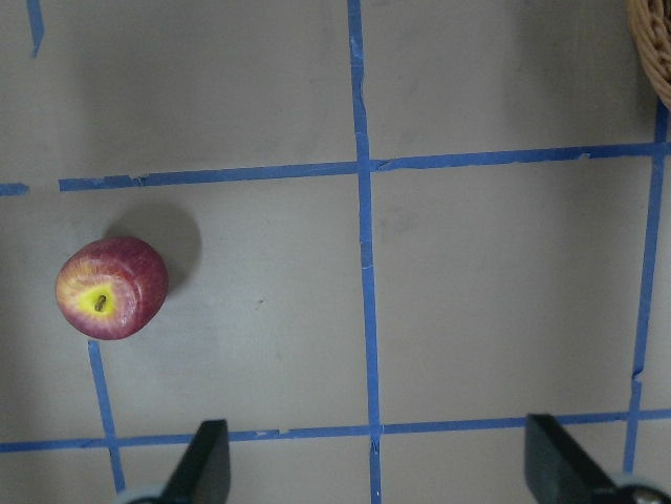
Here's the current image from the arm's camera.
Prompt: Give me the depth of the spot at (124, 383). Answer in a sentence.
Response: The depth of the spot at (124, 383) is 44.1 cm.

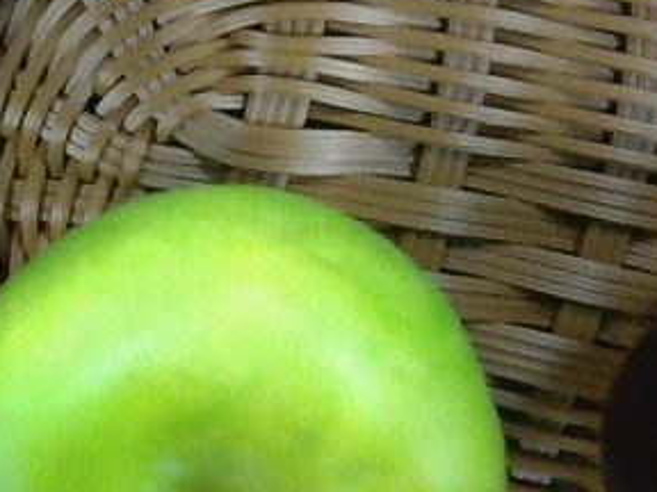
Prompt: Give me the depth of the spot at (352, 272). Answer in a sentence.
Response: The depth of the spot at (352, 272) is 14.2 cm.

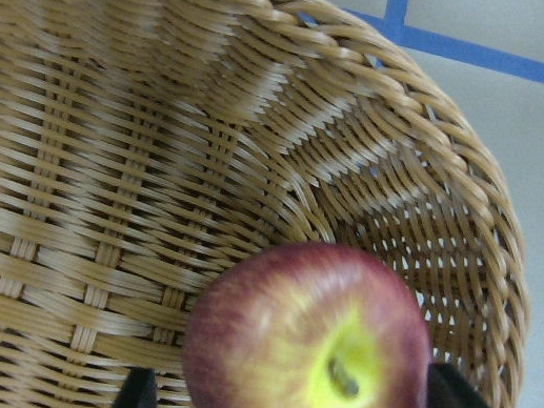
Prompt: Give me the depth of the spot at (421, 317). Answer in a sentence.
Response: The depth of the spot at (421, 317) is 17.7 cm.

